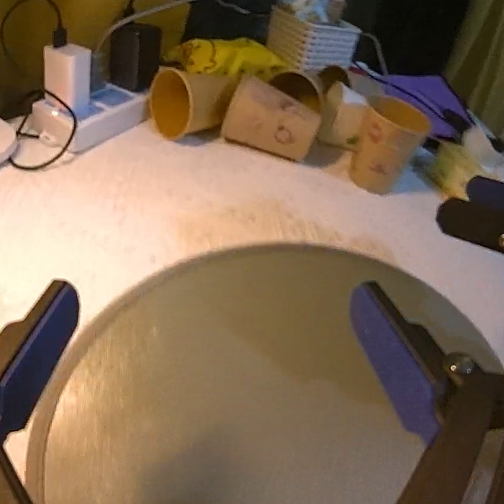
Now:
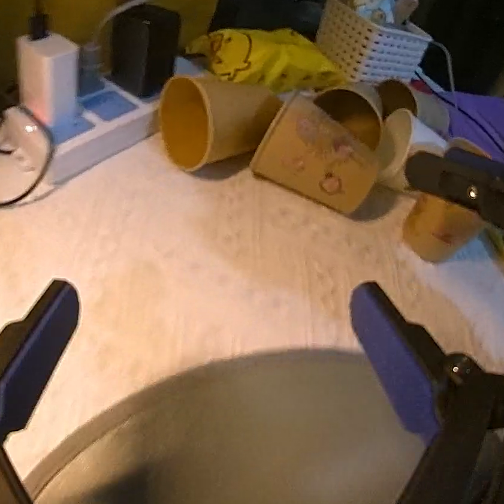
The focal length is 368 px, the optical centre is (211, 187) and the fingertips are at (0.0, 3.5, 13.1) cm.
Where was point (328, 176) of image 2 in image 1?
[280, 129]
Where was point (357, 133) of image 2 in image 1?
[300, 99]
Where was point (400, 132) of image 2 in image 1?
[337, 100]
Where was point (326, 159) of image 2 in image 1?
[277, 116]
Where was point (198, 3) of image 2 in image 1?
[173, 19]
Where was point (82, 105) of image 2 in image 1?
[92, 98]
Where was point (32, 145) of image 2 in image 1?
[58, 124]
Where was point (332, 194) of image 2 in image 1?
[286, 144]
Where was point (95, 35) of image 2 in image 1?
[98, 46]
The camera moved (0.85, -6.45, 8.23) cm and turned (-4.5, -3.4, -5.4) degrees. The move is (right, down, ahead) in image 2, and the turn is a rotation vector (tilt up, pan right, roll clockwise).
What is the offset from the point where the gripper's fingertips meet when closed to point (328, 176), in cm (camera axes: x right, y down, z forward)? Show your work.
In image 1: (280, 129)
Lens distortion: small
Without the rotation = (280, 129) rotated by (4.5, 3.4, 5.4) degrees = (311, 106)
Shift in y = 106 - 176 = -70 px
Pixels from centre = 106 - 187 = -81 px
Depth = (focal length * move down - pixels from centre * move ahead) / shift = (368 * (-6.45) - (-81) * 8.23) / (-70) = (-2373.6 - (-666.63)) / (-70) = -1706.97 / (-70) = 24.4 cm
Right of the camera: about 8.0 cm
Down from the camera: about -0.7 cm
Offset = (right, down, depth) - fingertips = (8.0, -0.7, 24.4) - (0.0, 3.5, 13.1) = (8.0, -4.2, 11.3) cm
Between the fingers? no
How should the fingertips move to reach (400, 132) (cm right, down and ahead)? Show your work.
In image 1: (337, 100)
Lens distortion: large, but it mostly cancels out here
Without the rotation = (337, 100) rotated by (4.5, 3.4, 5.4) degrees = (374, 80)
Shift in y = 80 - 132 = -52 px
Pixels from centre = 80 - 187 = -107 px
Depth = (focal length * move down - pixels from centre * move ahead) / shift = (368 * (-6.45) - (-107) * 8.23) / (-52) = (-2373.6 - (-880.61)) / (-52) = -1492.99 / (-52) = 28.7 cm
Right of the camera: about 16.4 cm
Down from the camera: about -4.8 cm
Offset = (right, down, depth) - fingertips = (16.4, -4.8, 28.7) - (0.0, 3.5, 13.1) = (16.4, -8.3, 15.6) cm
Between the fingers? no
